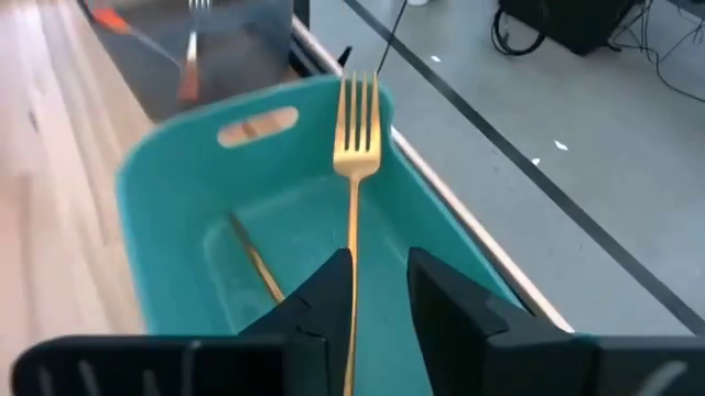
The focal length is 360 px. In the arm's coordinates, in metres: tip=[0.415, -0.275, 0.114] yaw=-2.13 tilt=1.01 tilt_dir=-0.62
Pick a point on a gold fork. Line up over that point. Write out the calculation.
Gold fork: at (355, 131)
Where the gripper would land: (351, 351)
Offset right in the picture ≈ -0.004 m
Offset up in the picture ≈ 0.104 m
Picture right, in the arm's axes = (cos(yaw), sin(yaw)) = (cos(-2.13), sin(-2.13)) = (-0.531, -0.848)
Picture up, in the arm's axes = (-sin(yaw), cos(yaw)) = (0.848, -0.531)
Move = offset right × picture right + offset up × picture up = -0.004 × (-0.531, -0.848) + 0.104 × (0.848, -0.531) = (0.090, -0.052) m
Target = tip + move = (0.415, -0.275) + (0.090, -0.052) = (0.505, -0.327) m
Length of the move = √(0.090² + (-0.052)²) = 0.104 m
Lined up already (within 0.02 m)? 0.104 ≥ 0.02, so no
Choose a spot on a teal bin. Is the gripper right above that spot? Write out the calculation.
Teal bin: at (165, 220)
Where the gripper would land: (351, 351)
Offset right in the picture ≈ -0.101 m
Offset up in the picture ≈ 0.051 m
Picture right, in the arm's axes = (cos(yaw), sin(yaw)) = (cos(-2.13), sin(-2.13)) = (-0.531, -0.848)
Picture up, in the arm's axes = (-sin(yaw), cos(yaw)) = (0.848, -0.531)
Move = offset right × picture right + offset up × picture up = -0.101 × (-0.531, -0.848) + 0.051 × (0.848, -0.531) = (0.097, 0.059) m
Target = tip + move = (0.415, -0.275) + (0.097, 0.059) = (0.512, -0.216) m
Length of the move = √(0.097² + 0.059²) = 0.114 m
Lined up (within 0.02 m)? 0.114 ≥ 0.02, so no
